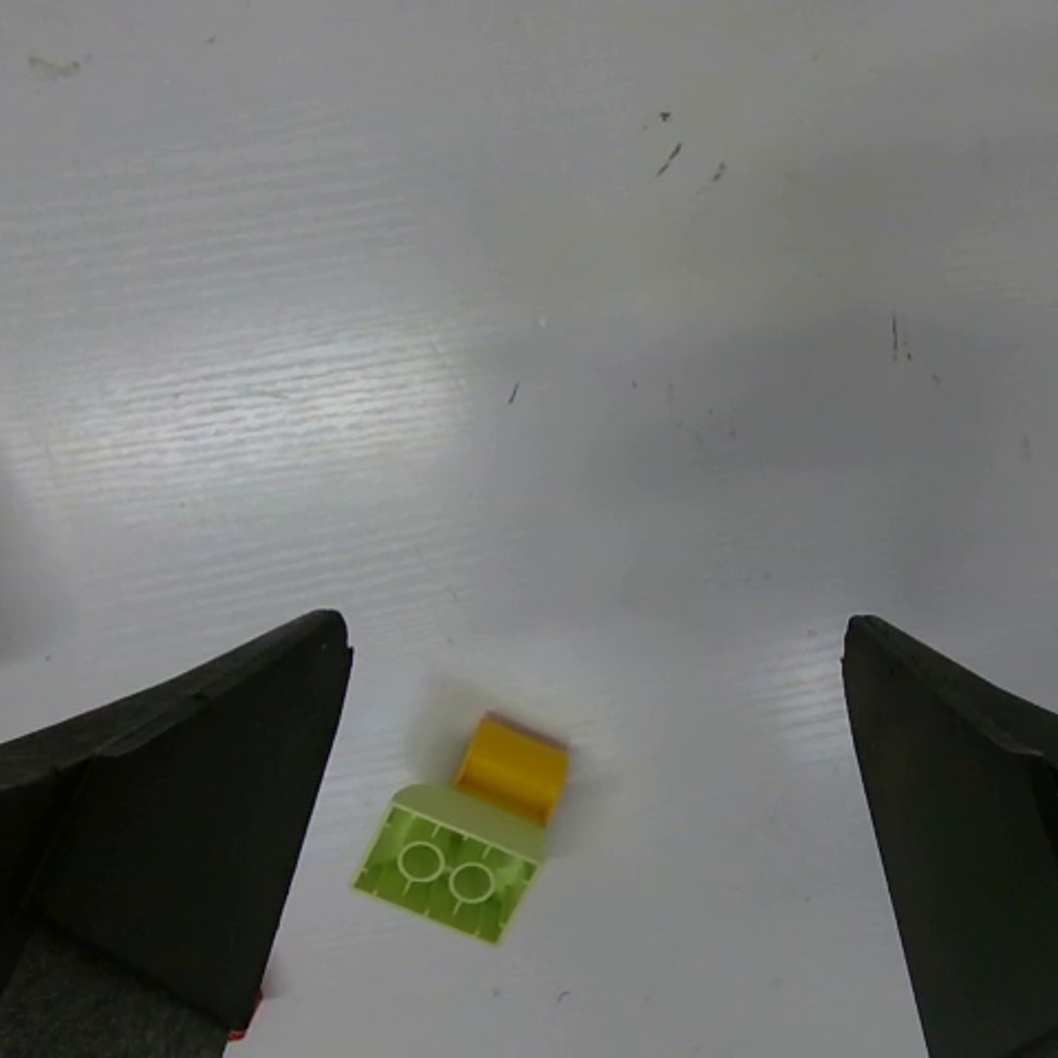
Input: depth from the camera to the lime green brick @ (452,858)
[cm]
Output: I'd estimate 24.9 cm.
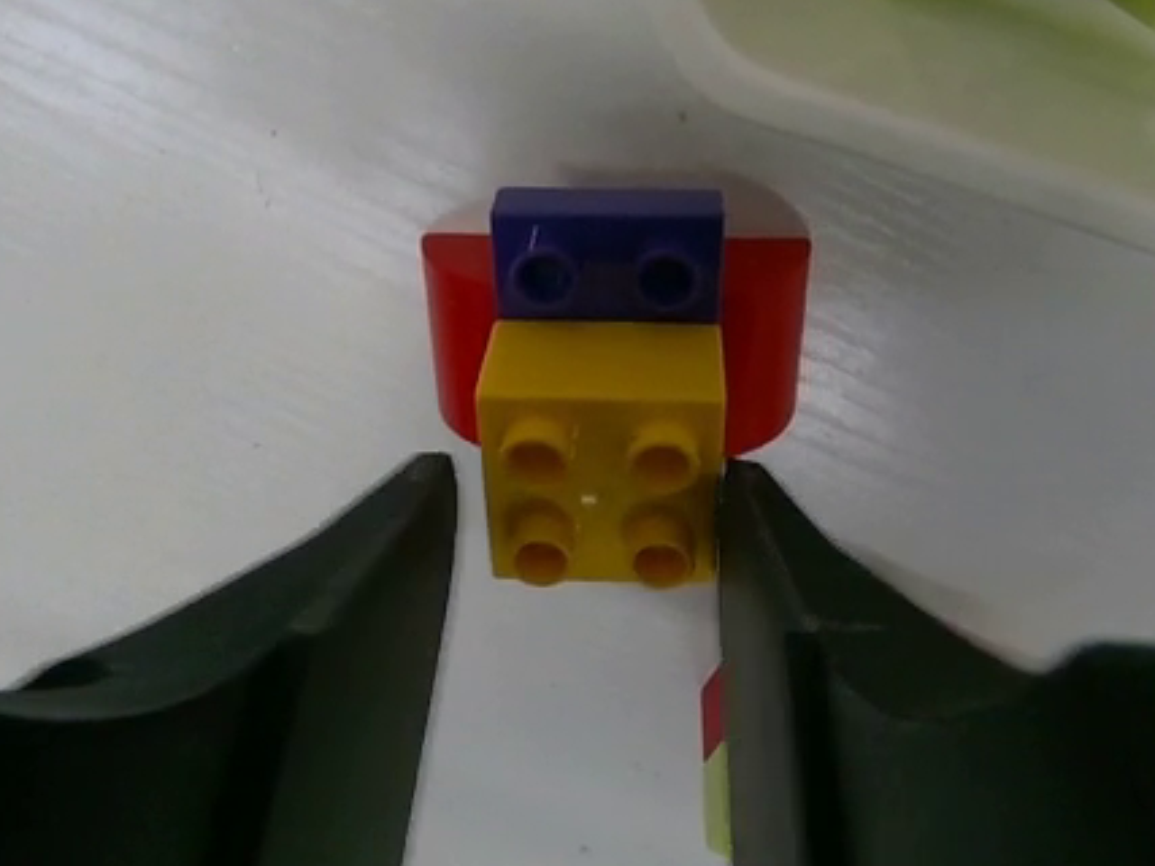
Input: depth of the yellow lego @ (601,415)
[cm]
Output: I'd estimate 13.3 cm.
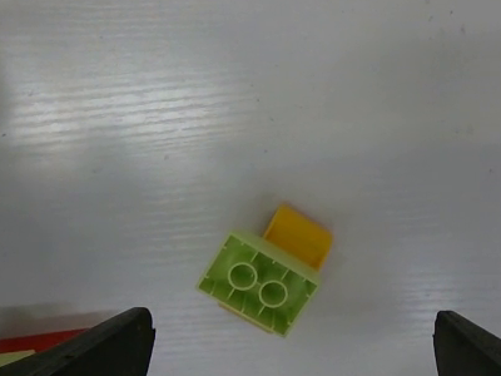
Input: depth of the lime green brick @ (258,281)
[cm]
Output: I'd estimate 22.3 cm.
